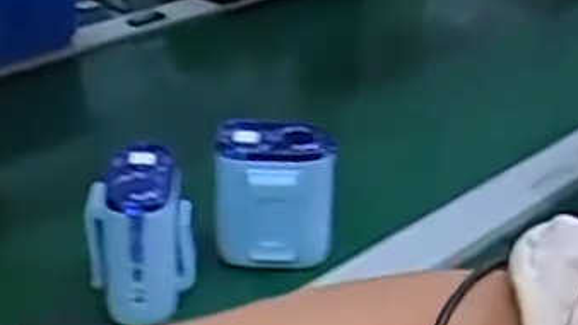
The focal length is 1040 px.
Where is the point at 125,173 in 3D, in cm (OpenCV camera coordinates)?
(-9.0, 0.6, 57.3)

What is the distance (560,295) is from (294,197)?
10.40 inches

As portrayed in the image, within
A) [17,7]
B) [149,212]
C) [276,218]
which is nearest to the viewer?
[149,212]

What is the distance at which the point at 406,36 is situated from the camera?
1.174 metres

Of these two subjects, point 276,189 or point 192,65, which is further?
point 192,65

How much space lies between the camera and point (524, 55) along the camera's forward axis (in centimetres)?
127.4

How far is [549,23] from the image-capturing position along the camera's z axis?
4.385 ft

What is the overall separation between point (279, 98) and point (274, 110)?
1.3cm

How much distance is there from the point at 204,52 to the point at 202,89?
2.06 inches

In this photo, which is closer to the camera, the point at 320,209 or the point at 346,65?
the point at 320,209

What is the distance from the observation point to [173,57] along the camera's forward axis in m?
1.021

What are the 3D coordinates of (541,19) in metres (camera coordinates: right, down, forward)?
(0.324, -0.183, 1.347)

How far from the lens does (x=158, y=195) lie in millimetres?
550

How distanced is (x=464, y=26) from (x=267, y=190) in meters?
0.729

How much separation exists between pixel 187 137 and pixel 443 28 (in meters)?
0.417

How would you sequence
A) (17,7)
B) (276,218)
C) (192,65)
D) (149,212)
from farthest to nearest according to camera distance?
1. (192,65)
2. (17,7)
3. (276,218)
4. (149,212)

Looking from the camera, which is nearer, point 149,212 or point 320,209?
point 149,212

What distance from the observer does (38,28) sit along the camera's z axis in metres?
0.924

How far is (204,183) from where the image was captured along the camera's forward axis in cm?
90.7

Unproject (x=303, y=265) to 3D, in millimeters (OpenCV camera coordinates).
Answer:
(9, 63, 630)

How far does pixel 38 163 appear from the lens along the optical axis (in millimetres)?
881

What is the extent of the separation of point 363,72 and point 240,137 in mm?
522

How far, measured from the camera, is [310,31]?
111.3cm
